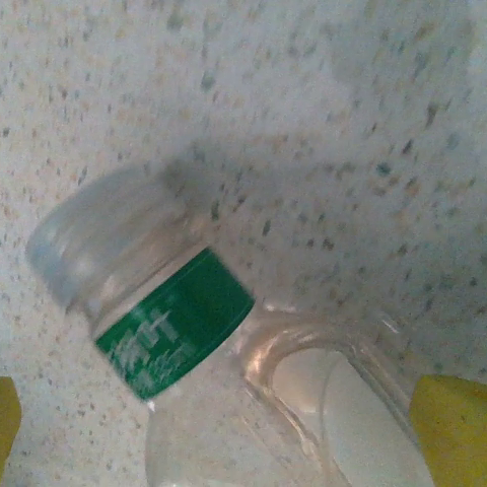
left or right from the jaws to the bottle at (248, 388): Right
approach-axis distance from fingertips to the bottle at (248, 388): 38 millimeters
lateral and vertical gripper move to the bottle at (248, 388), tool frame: Right: 13 millimeters; down: 37 millimeters
